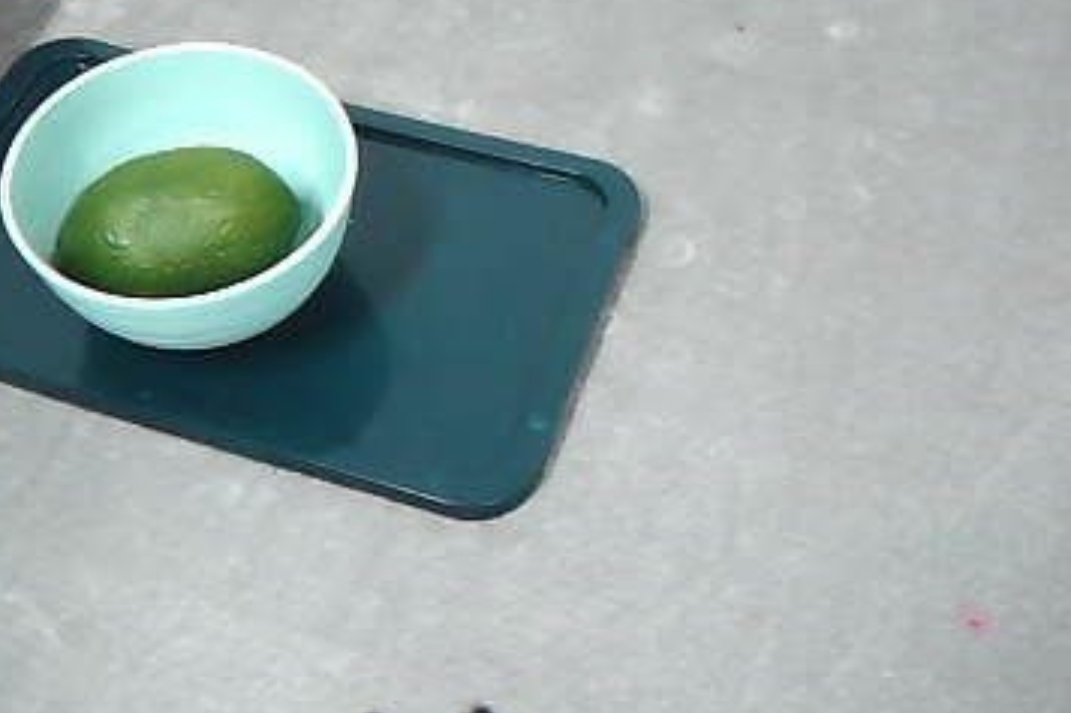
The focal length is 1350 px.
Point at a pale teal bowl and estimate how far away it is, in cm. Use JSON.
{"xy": [200, 91], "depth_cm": 48.3}
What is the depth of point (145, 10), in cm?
59.5
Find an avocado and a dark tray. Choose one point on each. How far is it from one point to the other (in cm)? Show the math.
Avocado: pixel (172, 224), depth ≈ 44.6 cm
Dark tray: pixel (419, 377), depth ≈ 47.4 cm
Gap in the image plane ≈ 9.5 cm
Depth gap = 47.4 - 44.6 = 2.8 cm
Straight-line distance = √(gap in the image plane² + depth gap²) = √(9.5² + 2.8²) = 9.9 cm
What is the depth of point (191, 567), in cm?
44.0
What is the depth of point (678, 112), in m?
0.54
